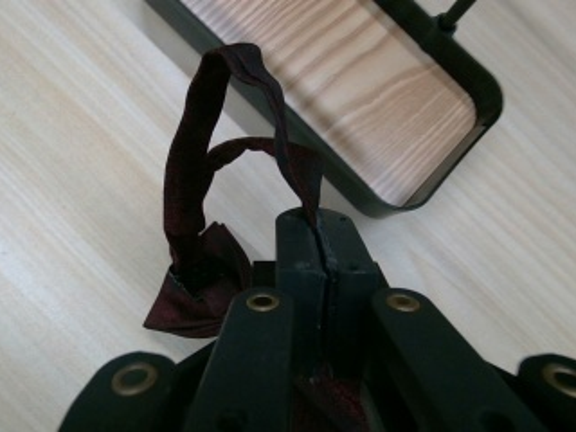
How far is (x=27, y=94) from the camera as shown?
193 mm

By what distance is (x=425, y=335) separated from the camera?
0.208 ft

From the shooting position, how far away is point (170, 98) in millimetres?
207

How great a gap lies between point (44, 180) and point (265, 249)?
11.4 centimetres

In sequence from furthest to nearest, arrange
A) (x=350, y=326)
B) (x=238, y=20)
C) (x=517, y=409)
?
(x=238, y=20), (x=350, y=326), (x=517, y=409)

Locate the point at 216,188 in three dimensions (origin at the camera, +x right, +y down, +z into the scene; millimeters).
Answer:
(-37, -14, 202)

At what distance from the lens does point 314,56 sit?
219 mm

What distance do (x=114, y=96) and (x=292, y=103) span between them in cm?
9.4

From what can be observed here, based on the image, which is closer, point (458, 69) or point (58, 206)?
point (58, 206)

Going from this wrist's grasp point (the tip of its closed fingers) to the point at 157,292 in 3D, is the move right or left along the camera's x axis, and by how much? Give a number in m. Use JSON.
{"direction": "left", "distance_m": 0.069}

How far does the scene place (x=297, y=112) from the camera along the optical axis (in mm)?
211

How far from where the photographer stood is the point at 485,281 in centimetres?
22.2

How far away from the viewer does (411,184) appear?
215 mm

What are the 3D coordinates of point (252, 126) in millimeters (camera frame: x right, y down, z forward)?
(-19, -48, 212)

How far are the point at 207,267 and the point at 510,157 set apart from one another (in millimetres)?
190

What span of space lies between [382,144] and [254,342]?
0.577ft

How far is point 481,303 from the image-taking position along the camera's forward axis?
21.9 centimetres

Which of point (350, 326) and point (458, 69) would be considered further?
point (458, 69)

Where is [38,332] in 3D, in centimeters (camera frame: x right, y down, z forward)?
(-11.5, 5.3, 17.5)

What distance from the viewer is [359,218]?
21.5cm

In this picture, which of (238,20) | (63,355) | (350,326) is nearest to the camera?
(350,326)

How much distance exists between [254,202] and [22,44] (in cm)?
14.6

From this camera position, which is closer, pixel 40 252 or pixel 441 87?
pixel 40 252

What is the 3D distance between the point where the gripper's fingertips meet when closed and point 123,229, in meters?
0.117

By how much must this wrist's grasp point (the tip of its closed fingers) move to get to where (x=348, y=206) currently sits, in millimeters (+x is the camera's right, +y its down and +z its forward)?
(27, -12, 102)

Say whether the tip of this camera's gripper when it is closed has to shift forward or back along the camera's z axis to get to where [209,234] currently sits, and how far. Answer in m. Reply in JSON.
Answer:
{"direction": "forward", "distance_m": 0.082}

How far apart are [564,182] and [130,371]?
0.890 feet
